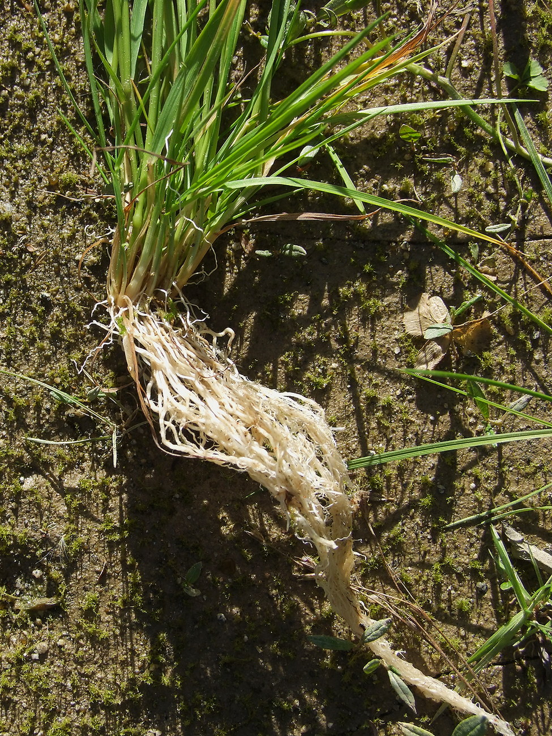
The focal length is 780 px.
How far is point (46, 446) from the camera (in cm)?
26.2
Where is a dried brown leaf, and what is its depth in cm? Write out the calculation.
Pixel: (426, 315)
Edges: (405, 328), (444, 303)
Span in pixels = √((444 − 405)² + (328 − 303)²) = 46 px
Real span ≈ 1.6 cm
Distance = focal length × real span ÷ span in pixels = 780 × 1.6 ÷ 46 = 27.1 cm
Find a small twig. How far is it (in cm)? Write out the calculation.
Pixel: (458, 44)
Edges: (446, 78), (471, 9)
Span in pixels = √((471 − 446)² + (78 − 9)²) = 73 px
Real span ≈ 2.4 cm
Distance = focal length × real span ÷ span in pixels = 780 × 2.4 ÷ 73 = 25.6 cm
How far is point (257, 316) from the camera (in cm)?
26.6
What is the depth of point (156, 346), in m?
0.23
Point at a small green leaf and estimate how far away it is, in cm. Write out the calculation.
Pixel: (331, 642)
Edges: (307, 638), (352, 646)
Span in pixels = √((352 − 307)² + (646 − 638)²) = 46 px
Real span ≈ 1.5 cm
Distance = focal length × real span ÷ span in pixels = 780 × 1.5 ÷ 46 = 25.4 cm
